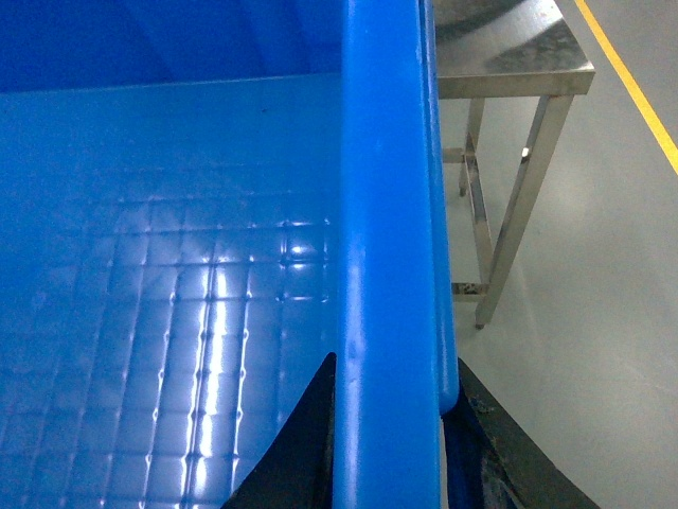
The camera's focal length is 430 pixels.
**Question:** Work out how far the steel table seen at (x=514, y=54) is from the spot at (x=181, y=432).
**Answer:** 69.3 cm

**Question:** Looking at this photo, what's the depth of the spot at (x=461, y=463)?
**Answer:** 7.7 cm

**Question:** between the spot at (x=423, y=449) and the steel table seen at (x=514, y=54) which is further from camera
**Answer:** the steel table seen at (x=514, y=54)

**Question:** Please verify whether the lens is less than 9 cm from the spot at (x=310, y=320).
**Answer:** no

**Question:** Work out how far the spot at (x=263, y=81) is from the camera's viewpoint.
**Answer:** 27.9 cm

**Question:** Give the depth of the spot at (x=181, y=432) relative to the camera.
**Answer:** 21.2 cm

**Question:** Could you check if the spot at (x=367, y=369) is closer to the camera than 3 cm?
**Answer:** no

